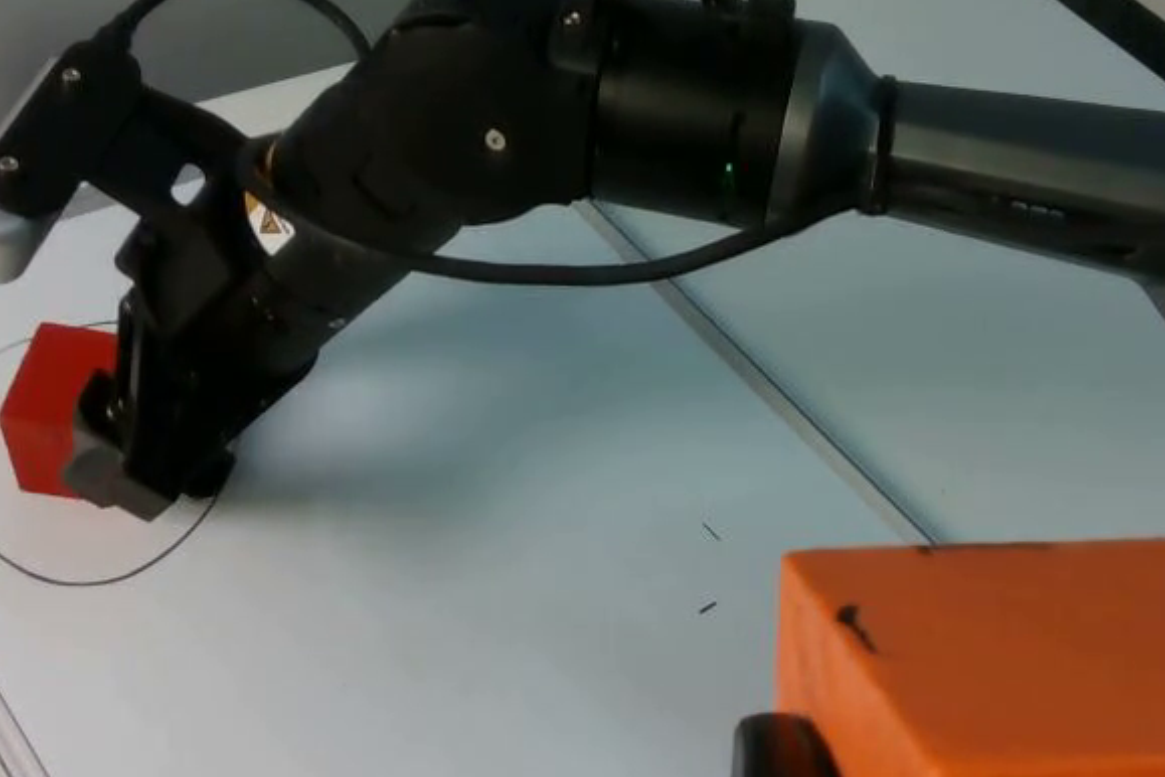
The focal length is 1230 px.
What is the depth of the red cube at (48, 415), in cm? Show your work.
True size: about 6.8 cm
Opposite edges: (27, 489), (75, 329)
Size in the image = sqrt((75 - 27)^2 + (489 - 329)^2) = 167 px
Depth = focal length * true size / size in the image = 1230 * 6.8 / 167 = 50.1 cm
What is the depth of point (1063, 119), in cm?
33.6
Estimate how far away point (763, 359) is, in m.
0.658
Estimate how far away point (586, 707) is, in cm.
50.3
